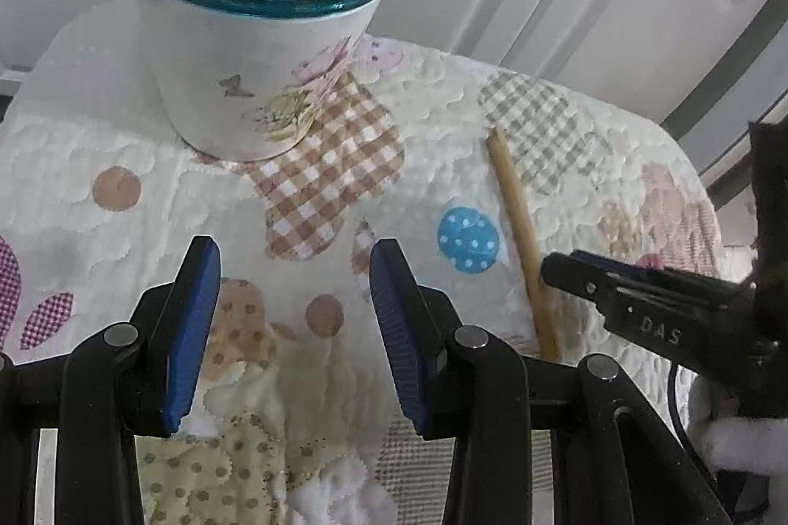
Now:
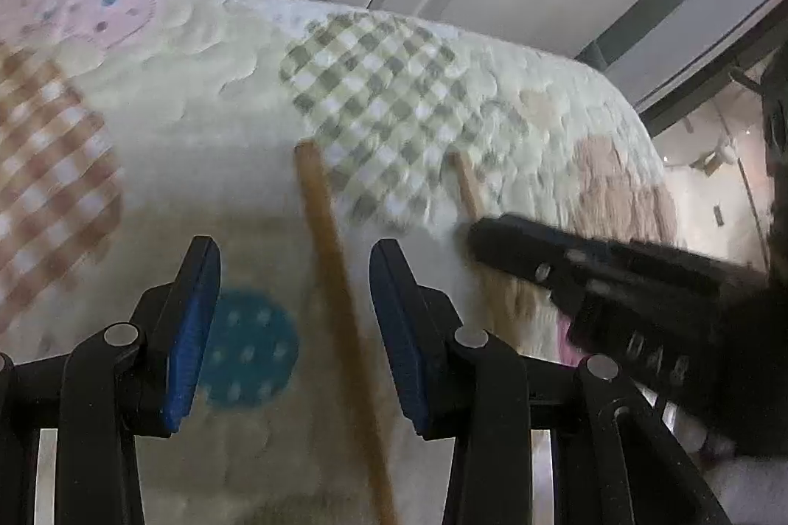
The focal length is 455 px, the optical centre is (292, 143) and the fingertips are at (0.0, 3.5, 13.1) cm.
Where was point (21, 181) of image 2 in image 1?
[343, 133]
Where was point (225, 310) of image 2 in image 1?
[462, 218]
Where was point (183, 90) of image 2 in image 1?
[427, 102]
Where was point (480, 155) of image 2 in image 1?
[585, 161]
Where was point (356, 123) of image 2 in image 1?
[518, 133]
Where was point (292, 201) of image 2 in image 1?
[490, 169]
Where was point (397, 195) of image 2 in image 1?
[542, 174]
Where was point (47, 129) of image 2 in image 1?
[354, 109]
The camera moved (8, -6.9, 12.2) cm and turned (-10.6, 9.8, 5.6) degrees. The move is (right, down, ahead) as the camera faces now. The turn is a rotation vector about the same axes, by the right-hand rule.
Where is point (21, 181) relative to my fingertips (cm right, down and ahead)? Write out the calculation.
Match in image 1: (343, 133)
Lens distortion: too large to triangulate
Depth by eye ≈ 14.5 cm
Right of the camera ≈ -9.9 cm
Down from the camera ≈ 1.4 cm
From the fingertips = (right, down, depth) − fingertips = (-9.9, 1.4, 14.5) − (0.0, 3.5, 13.1) = (-9.9, -2.1, 1.4) cm
Would closing now pinch that exact spot? no
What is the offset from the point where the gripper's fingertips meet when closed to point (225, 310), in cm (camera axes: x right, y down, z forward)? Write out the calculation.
Match in image 1: (462, 218)
Lens distortion: small
Without the rotation = (462, 218) rotated by (10.6, -9.8, -5.6) degrees = (379, 119)
Shift in y = 119 − 310 = -191 px
Pixels from centre = 119 − 143 = -24 px
Depth = (focal length × move down − pixels from centre × move ahead) / shift = (455 × (-6.9) − (-24) × 12.2) / (-191) = (-3139.5 − (-292.8)) / (-191) = -2846.7 / (-191) = 14.9 cm
Right of the camera ≈ -2.3 cm
Down from the camera ≈ 5.8 cm
From the fingertips = (right, down, depth) − fingertips = (-2.3, 5.8, 14.9) − (0.0, 3.5, 13.1) = (-2.3, 2.3, 1.8) cm
Would closing now pinch that exact spot? no
